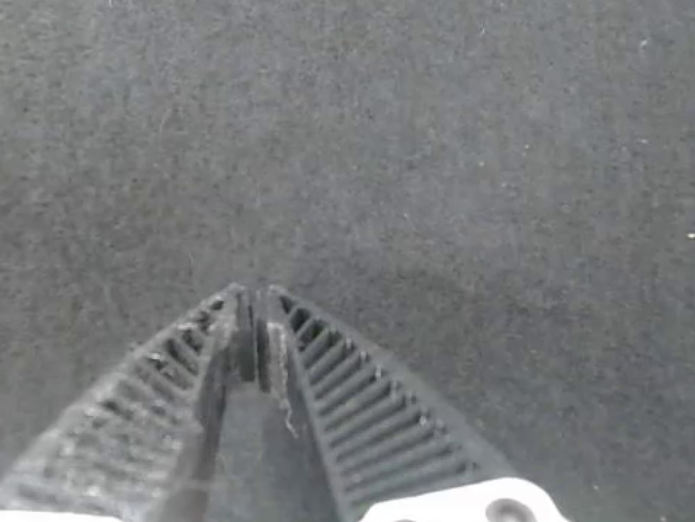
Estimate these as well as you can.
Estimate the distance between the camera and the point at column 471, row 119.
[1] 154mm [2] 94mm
1
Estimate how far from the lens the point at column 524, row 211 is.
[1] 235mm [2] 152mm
2
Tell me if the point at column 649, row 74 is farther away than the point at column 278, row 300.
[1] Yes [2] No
1
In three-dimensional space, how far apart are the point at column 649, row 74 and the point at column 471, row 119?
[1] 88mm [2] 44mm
2
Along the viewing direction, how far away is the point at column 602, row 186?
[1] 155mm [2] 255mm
1
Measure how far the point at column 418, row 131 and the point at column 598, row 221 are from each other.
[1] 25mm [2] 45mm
2
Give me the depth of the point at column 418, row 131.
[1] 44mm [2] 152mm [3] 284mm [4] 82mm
2
